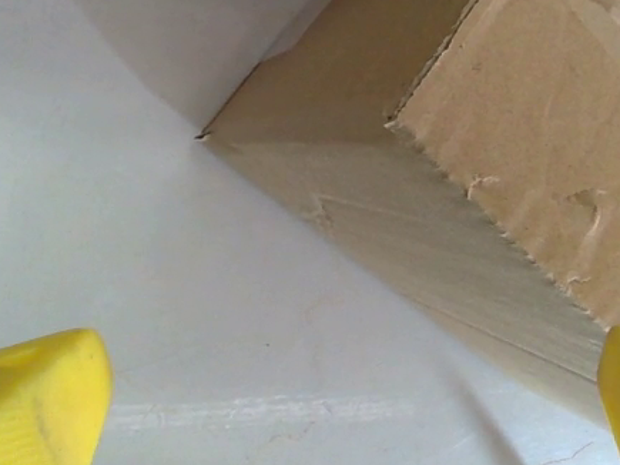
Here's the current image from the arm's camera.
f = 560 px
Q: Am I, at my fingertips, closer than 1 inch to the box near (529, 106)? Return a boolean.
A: false
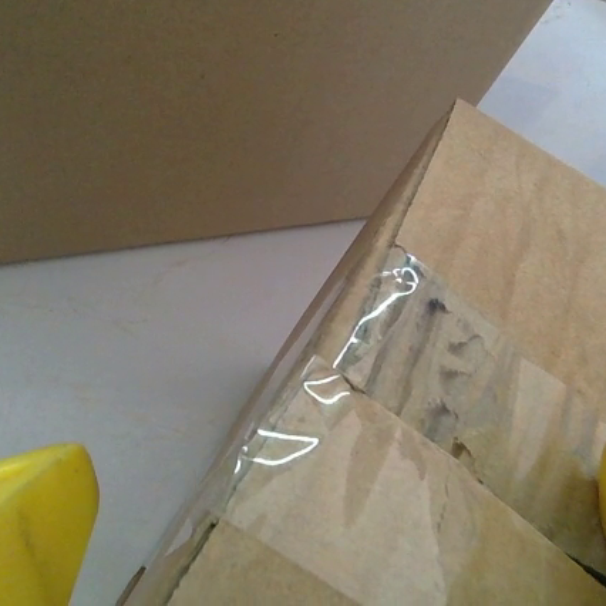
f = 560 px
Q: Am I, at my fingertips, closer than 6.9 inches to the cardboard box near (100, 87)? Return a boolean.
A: true
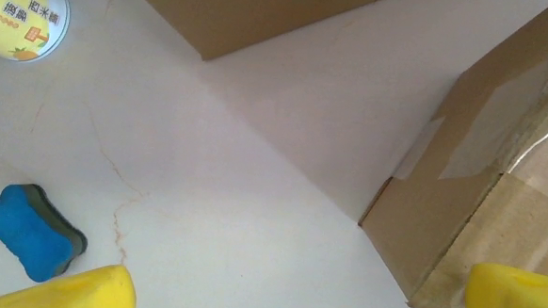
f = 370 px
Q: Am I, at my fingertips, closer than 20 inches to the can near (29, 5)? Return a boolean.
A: true
